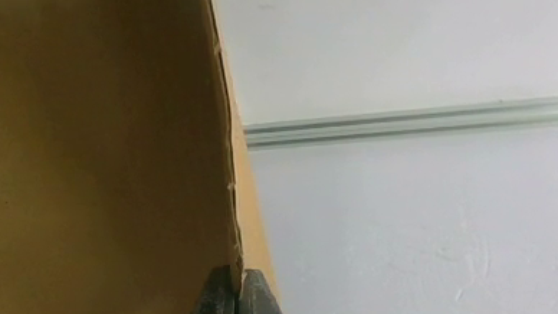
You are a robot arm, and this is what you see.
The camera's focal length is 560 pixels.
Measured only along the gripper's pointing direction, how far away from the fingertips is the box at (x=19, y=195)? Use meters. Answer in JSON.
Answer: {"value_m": 0.029}
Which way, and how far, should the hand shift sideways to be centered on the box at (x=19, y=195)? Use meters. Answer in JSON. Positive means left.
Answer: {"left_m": 0.066}
